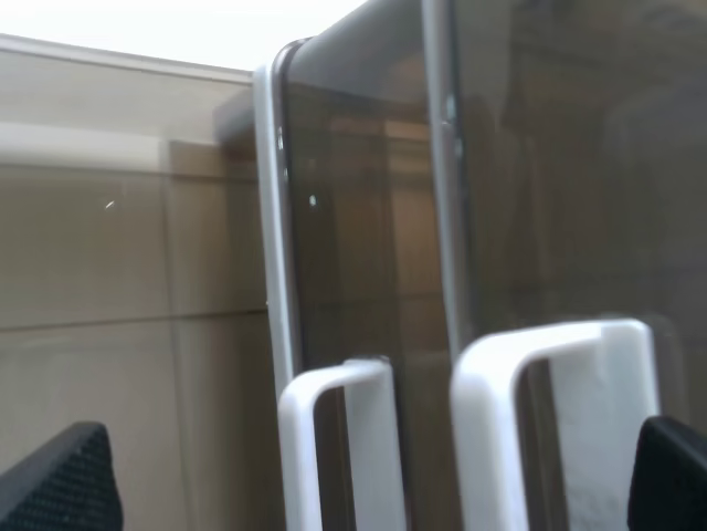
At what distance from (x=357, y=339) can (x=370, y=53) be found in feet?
0.298

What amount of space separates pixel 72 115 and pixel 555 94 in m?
0.194

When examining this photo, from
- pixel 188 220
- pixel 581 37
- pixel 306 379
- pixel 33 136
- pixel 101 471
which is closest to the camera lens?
pixel 101 471

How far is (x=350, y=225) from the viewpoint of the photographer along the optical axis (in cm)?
22.5

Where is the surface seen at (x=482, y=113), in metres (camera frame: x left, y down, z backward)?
(-0.032, -0.039, -0.173)

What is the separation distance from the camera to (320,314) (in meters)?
0.230

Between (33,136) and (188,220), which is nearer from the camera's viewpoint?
(33,136)

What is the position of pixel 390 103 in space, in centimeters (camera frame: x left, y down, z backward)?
(-1.1, -5.1, -20.9)

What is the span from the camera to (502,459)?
0.370 ft

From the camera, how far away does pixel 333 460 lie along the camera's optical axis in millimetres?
201

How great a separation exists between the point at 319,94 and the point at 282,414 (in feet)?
0.366

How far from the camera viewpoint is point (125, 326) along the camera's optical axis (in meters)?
0.296

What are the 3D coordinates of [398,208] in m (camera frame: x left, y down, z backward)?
(-0.013, -0.018, -0.208)

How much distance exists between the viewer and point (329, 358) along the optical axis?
0.226 metres

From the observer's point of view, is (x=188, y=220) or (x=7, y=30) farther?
(x=188, y=220)

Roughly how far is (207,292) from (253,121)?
84mm

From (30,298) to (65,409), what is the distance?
1.90 inches

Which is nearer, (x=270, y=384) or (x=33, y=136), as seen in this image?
(x=33, y=136)

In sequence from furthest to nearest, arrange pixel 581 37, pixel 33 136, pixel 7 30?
pixel 33 136 > pixel 7 30 > pixel 581 37

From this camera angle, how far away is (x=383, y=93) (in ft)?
0.692

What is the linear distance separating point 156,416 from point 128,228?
0.277ft

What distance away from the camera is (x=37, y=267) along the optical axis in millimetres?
277

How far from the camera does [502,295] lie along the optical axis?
0.171 meters
